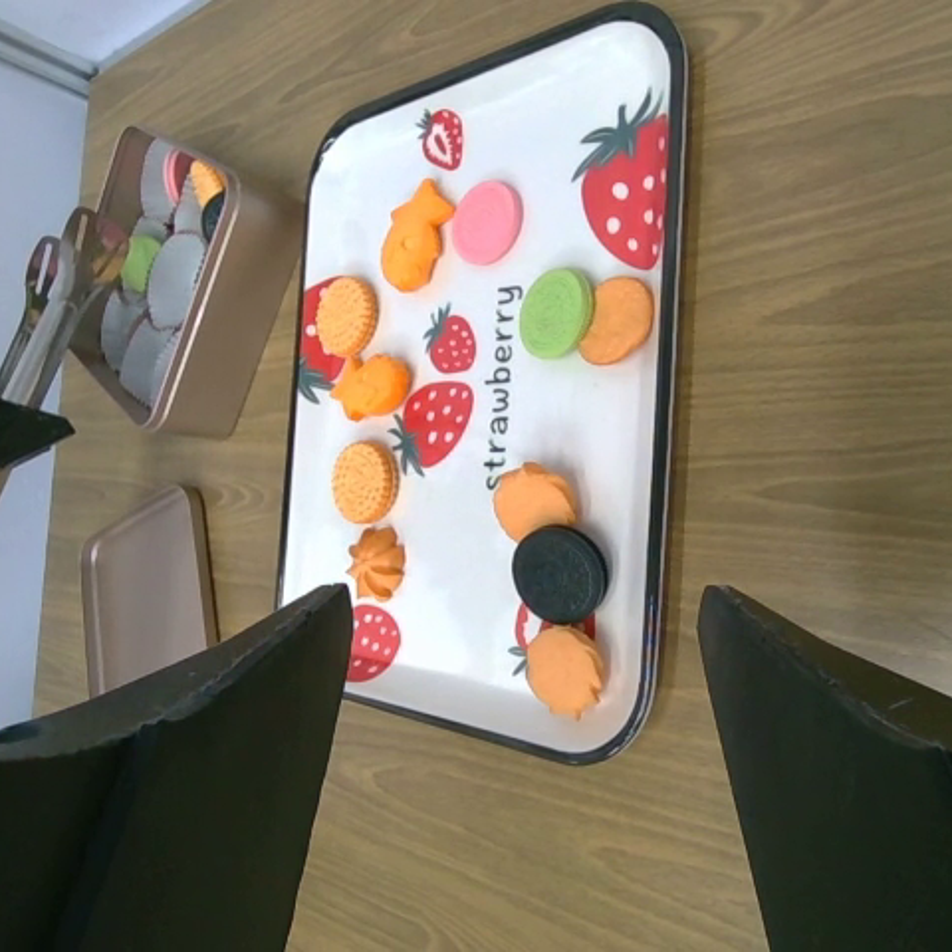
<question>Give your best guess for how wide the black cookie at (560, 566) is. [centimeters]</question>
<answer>About 4.6 centimeters.</answer>
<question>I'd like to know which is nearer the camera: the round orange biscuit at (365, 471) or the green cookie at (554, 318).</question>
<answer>Closer: the green cookie</answer>
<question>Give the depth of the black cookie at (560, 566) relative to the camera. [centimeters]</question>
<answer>The black cookie at (560, 566) sits about 35.1 centimeters away.</answer>
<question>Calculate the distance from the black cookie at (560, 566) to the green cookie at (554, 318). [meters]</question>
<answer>About 0.120 meters apart.</answer>
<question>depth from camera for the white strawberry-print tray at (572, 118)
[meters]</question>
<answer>Roughly 0.391 meters.</answer>
